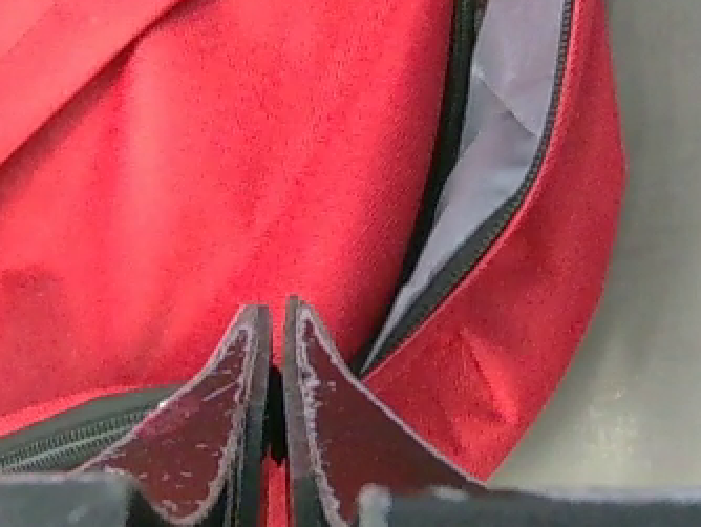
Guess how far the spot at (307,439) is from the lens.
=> 8.9 centimeters
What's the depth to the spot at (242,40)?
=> 24.2 centimeters
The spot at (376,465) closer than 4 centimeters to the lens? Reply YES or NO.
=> NO
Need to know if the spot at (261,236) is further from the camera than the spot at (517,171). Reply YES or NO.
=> YES
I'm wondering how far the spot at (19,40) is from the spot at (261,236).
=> 10.7 centimeters
